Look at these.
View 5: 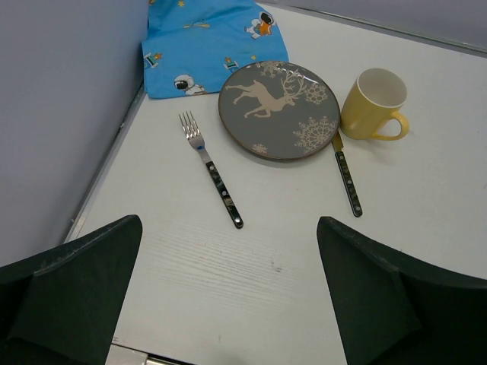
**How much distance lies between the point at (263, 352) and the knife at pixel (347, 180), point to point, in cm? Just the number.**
28.2

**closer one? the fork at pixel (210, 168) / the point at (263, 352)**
point at (263, 352)

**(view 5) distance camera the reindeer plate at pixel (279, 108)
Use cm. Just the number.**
52.7

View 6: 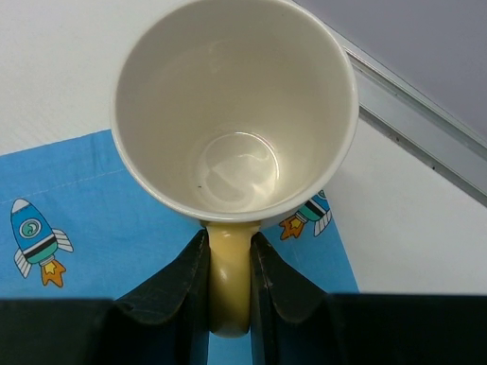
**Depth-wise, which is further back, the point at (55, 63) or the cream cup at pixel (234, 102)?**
point at (55, 63)

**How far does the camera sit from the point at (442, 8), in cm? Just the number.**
18.8

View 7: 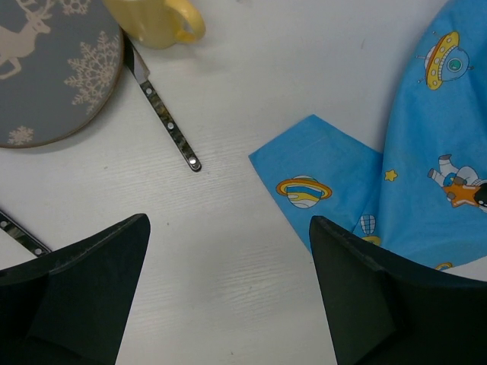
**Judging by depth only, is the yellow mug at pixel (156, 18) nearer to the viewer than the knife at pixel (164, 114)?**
Yes.

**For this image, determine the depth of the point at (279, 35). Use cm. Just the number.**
34.6

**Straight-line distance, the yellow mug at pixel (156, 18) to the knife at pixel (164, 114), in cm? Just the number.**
9.5

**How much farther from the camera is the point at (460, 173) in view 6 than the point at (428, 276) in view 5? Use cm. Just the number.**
16.1

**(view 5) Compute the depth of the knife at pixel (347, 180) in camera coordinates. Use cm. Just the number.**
47.7

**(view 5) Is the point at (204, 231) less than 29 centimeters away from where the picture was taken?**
No.

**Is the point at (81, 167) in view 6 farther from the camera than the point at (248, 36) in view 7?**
No.

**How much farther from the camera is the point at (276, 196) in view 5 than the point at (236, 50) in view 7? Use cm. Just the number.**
12.2

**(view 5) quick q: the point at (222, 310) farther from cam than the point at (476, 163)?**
No.

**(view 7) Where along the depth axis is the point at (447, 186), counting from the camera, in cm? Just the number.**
29.4

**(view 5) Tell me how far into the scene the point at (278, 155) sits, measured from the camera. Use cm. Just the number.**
47.6

